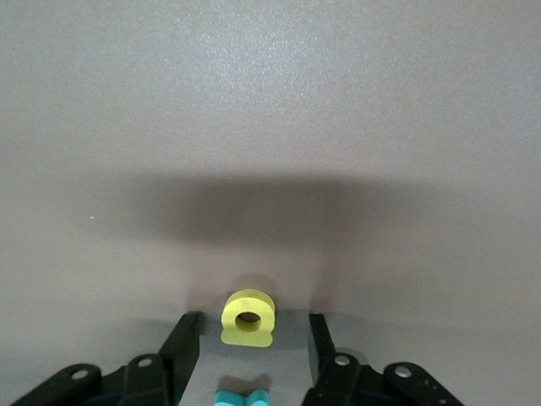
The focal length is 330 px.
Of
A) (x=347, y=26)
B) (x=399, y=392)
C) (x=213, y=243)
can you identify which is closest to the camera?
(x=399, y=392)

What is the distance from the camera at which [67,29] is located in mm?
125

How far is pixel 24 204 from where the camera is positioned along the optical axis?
0.464ft

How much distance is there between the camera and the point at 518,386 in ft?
0.54

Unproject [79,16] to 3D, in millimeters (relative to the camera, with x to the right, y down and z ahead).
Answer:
(-74, -73, 124)

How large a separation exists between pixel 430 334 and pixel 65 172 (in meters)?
0.18

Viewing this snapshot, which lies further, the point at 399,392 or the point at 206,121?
the point at 206,121

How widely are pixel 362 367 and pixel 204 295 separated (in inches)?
2.93

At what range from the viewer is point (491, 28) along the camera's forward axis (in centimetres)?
12.6

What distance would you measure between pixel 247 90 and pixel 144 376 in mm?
109

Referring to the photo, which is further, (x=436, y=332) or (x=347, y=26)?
(x=436, y=332)

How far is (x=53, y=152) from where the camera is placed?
0.14m

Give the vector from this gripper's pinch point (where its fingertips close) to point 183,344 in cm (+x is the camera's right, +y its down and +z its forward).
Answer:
(-2.6, -0.6, -3.1)

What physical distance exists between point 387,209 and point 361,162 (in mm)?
24

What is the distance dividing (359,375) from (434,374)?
8.0cm

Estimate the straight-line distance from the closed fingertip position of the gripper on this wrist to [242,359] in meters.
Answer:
0.01

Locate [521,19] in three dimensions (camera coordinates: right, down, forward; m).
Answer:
(0.095, -0.072, 0.125)

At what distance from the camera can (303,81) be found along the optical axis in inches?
5.13

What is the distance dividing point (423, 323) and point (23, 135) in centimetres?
19.7

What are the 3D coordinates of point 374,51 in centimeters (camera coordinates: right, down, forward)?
(4.0, -6.1, 12.8)

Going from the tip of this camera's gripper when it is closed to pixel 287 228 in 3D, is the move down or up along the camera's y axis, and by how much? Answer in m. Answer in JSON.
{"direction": "up", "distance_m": 0.053}

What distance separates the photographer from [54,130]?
0.440 ft

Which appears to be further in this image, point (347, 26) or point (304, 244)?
point (304, 244)

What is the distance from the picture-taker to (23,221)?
0.14 meters

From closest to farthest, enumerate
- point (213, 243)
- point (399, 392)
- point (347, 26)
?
point (399, 392), point (347, 26), point (213, 243)

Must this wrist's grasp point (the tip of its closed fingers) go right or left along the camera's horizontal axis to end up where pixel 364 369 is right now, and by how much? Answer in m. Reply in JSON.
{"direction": "right", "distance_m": 0.043}

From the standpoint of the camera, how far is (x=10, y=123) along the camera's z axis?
0.13 m
